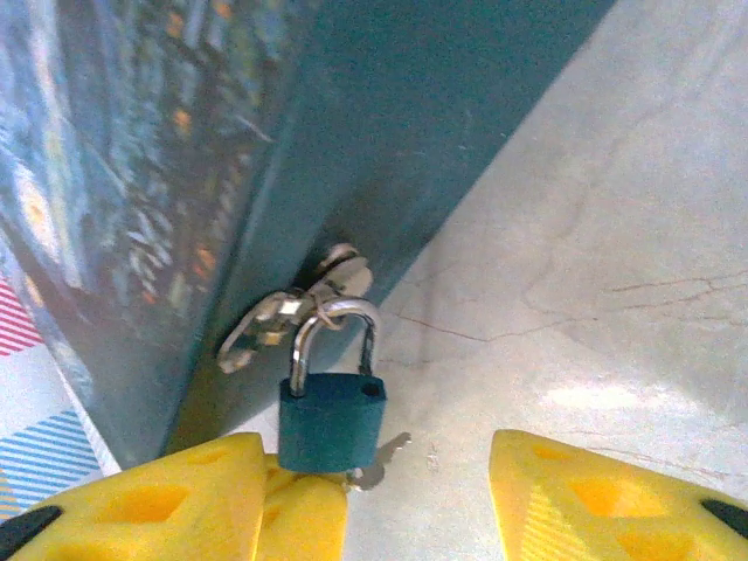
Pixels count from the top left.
1. To give the starry night painting at x=140, y=175 more sideways clearance from the teal padlock at x=331, y=421, which way should the starry night painting at x=140, y=175 be slid in the image, right or left?
left
2. If you read the image row by row starting at the bottom edge, which of the teal padlock at x=331, y=421 or the starry night painting at x=140, y=175 comes up first?
the teal padlock
3. Does nudging the starry night painting at x=140, y=175 toward the left edge of the picture mean closing in on the teal padlock at x=331, y=421 sideways?
no
